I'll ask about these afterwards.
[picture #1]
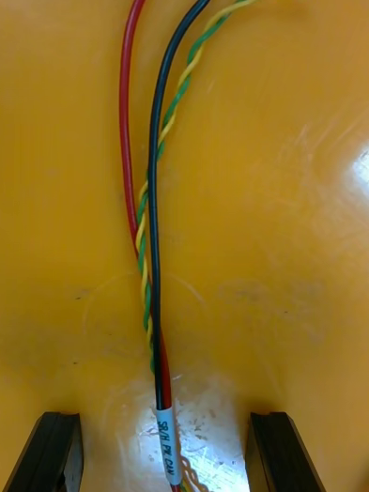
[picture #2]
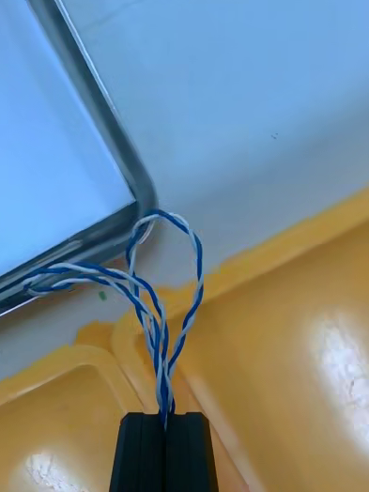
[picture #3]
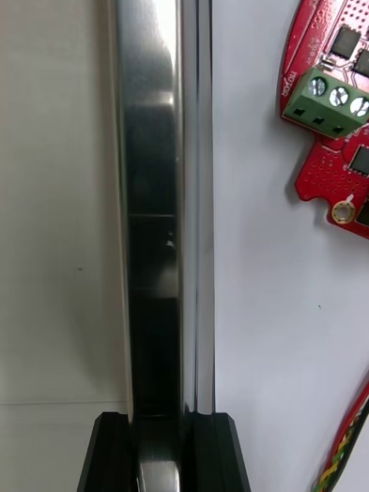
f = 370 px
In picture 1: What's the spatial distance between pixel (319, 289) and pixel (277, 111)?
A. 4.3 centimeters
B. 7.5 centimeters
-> A
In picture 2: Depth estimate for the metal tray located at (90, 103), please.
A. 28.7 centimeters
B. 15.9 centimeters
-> A
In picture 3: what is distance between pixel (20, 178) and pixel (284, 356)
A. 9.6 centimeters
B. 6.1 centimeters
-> A
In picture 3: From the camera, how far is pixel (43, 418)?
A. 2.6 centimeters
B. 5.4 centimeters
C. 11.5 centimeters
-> C
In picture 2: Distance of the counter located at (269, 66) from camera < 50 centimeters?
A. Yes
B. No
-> A
